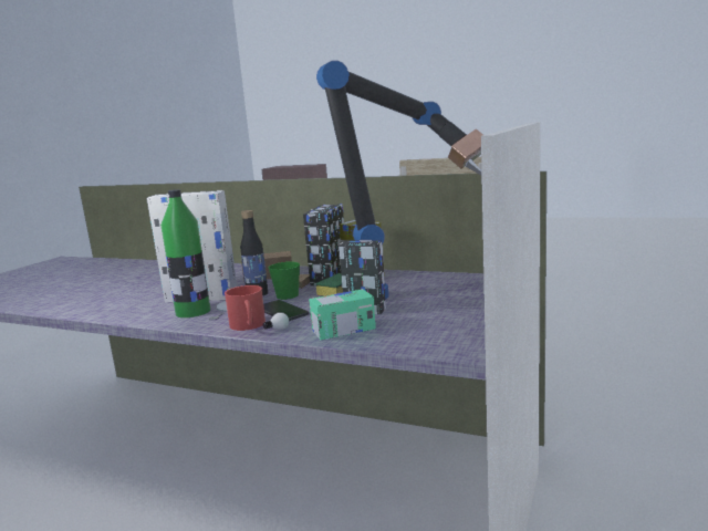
Measure the straight-line distance from the phone at <285, 309> to the cup at <285, 279>. (Unit: feet) Leave out the unit.
0.4
What's the z-distance of the phone at <285, 309> from the camera, in feet? Leave out the unit.
4.5
Based on this photo, what's the distance between the box at <342, 314> and the bottle at <185, 259>, in feet? Leave out the unit.
1.4
What's farther from the viewpoint: the point at <445, 131> or the box at <342, 314>?
point at <445, 131>
Depth to the point at <219, 187>, please. (Unit: feet) Leave out the unit.
6.8
